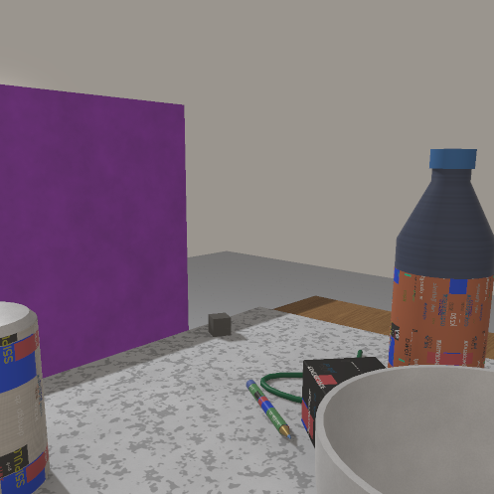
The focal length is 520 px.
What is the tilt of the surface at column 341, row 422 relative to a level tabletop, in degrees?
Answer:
approx. 87 deg
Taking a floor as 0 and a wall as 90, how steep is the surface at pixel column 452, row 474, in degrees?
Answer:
approx. 72 deg
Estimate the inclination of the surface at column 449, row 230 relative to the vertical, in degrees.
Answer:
approx. 27 deg
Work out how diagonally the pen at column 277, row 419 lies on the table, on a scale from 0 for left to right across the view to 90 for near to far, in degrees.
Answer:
approx. 73 deg
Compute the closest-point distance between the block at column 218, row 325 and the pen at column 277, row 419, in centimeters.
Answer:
approx. 15 cm
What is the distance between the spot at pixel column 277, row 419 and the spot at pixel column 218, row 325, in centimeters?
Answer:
approx. 22 cm
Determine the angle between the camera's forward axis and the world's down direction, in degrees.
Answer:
approx. 81 deg
